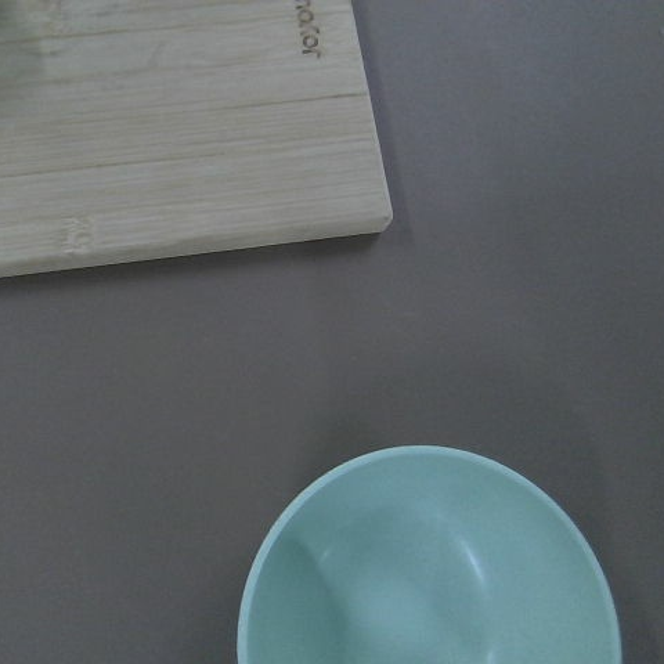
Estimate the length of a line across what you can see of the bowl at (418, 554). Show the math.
True size: about 12.4 cm
Edges: (256, 555), (594, 555)
Size in pixels = 594 - 256 = 338 px
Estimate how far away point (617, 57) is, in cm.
33.1
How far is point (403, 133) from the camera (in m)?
0.32
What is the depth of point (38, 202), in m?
0.28
